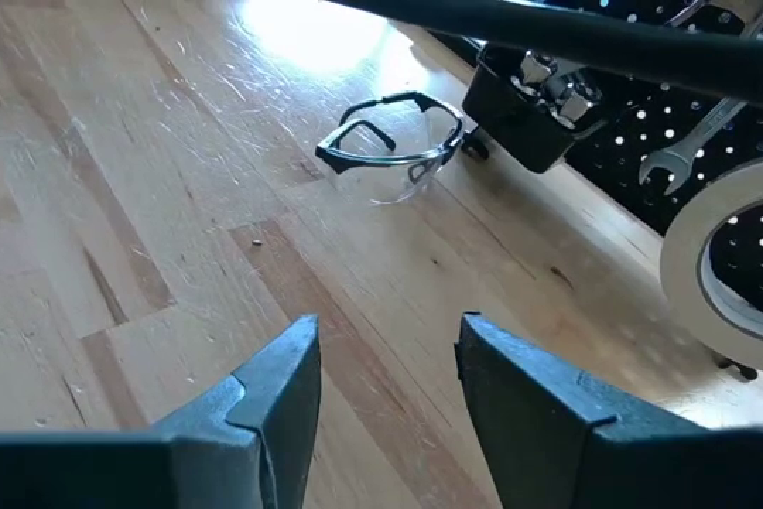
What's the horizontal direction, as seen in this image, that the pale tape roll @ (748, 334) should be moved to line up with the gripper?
Left.
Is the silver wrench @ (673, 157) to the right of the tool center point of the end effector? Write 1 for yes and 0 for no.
1
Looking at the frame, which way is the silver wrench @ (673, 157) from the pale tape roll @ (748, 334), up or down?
Up.
